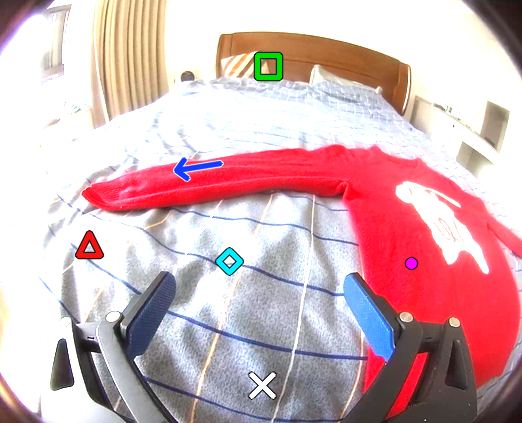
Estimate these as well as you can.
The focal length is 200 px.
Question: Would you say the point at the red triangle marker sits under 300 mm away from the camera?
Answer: Yep

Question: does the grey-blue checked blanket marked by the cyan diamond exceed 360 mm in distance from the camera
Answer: Nope

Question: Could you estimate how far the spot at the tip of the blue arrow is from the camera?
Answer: Around 239 mm

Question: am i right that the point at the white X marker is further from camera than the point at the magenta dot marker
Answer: Nope

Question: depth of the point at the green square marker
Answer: Around 1394 mm

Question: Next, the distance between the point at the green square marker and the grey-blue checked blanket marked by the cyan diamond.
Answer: Around 1832 mm

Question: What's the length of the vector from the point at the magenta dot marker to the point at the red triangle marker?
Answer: Around 300 mm

